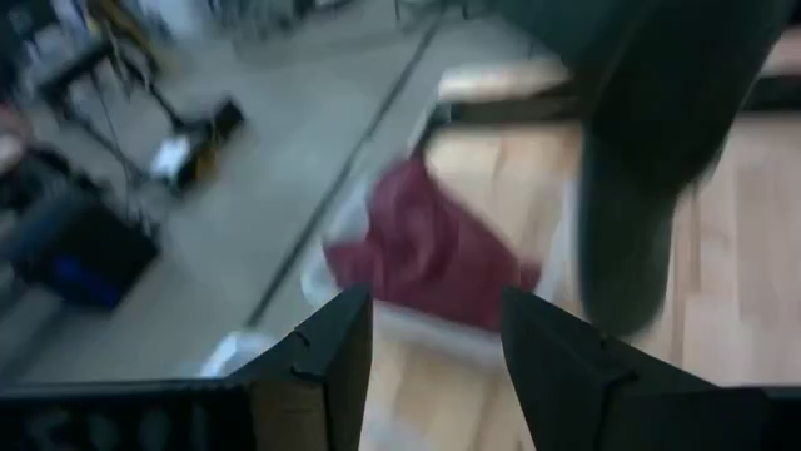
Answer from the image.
How far would the fingers have to move in a straight line to touch the maroon hat @ column 431, row 256? Report lengths in mm. Tell me briefly.
292mm, roughly.

